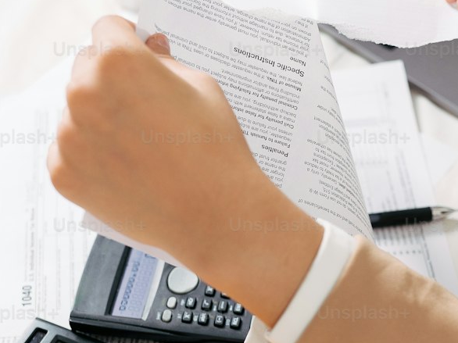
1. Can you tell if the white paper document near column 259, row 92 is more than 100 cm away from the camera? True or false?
False.
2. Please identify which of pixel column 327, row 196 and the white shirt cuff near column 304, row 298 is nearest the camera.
The white shirt cuff near column 304, row 298.
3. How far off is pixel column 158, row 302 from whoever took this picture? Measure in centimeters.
About 79.9 cm.
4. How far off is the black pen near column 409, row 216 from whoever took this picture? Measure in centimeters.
About 86.8 cm.
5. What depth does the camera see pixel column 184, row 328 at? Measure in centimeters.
About 78.7 cm.
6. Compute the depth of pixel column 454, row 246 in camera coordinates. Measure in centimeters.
About 86.7 cm.
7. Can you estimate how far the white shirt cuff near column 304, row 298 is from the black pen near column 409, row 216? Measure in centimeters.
About 27.2 cm.
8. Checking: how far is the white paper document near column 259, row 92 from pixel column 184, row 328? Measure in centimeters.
About 16.4 cm.
